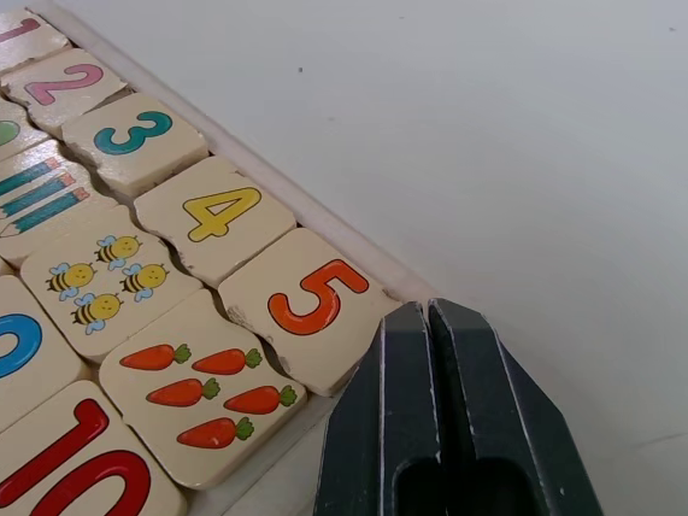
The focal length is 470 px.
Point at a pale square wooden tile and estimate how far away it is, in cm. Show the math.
Location: (209, 210)
Opposite edges: (174, 244), (254, 183)
Size in pixels = √((254 - 174)² + (244 - 183)²) = 101 px
True size ≈ 2.6 cm
Depth = focal length · true size / size in pixels = 470 · 2.6 / 101 = 12.1 cm
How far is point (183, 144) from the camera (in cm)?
12.9
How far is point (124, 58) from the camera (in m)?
0.157
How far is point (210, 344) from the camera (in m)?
0.097
